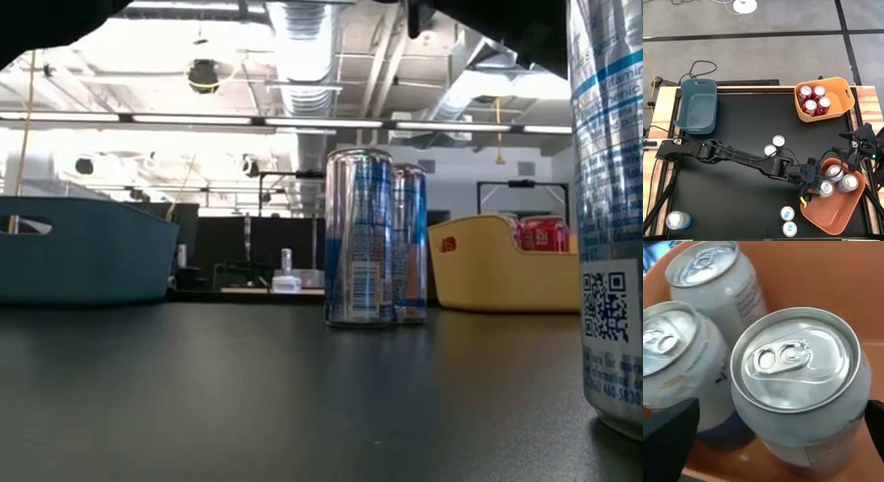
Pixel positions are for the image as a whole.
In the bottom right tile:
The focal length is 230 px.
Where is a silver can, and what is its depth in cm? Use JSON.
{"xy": [797, 385], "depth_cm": 9.6}
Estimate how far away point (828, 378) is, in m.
0.094
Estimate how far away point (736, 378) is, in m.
0.109
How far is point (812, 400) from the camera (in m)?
0.092
